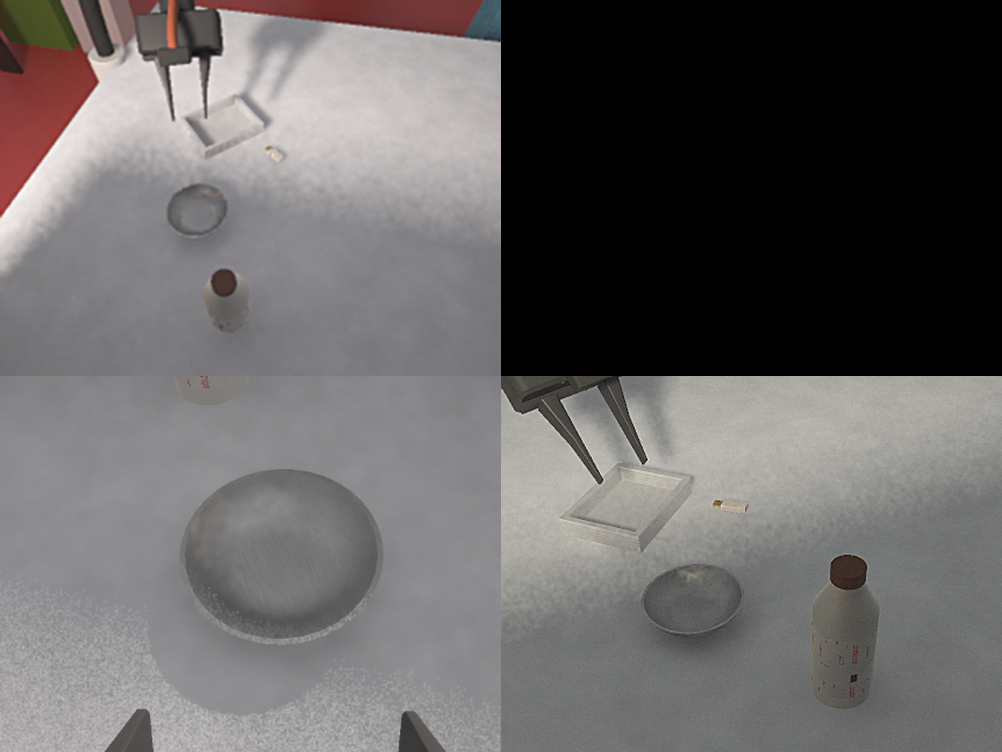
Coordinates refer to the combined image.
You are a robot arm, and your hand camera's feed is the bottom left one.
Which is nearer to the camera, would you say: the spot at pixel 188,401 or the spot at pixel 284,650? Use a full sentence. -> Of the spot at pixel 284,650 and the spot at pixel 188,401, the one nearer the lens is the spot at pixel 284,650.
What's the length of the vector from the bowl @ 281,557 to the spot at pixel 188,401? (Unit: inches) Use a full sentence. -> The straight-line distance between the bowl @ 281,557 and the spot at pixel 188,401 is 6.2 inches.
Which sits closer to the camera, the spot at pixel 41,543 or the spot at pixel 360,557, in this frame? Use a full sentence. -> In the comparison between the spot at pixel 41,543 and the spot at pixel 360,557, the closer to the camera is the spot at pixel 360,557.
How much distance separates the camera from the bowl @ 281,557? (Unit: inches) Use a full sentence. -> Looking through the camera, the bowl @ 281,557 is about 10.1 inches away.
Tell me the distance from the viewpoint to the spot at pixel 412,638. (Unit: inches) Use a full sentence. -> Along the camera's viewing axis, the spot at pixel 412,638 is 9.0 inches out.
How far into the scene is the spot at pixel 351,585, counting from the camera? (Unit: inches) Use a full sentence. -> Along the camera's viewing axis, the spot at pixel 351,585 is 9.2 inches out.
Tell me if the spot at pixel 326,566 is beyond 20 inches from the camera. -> No
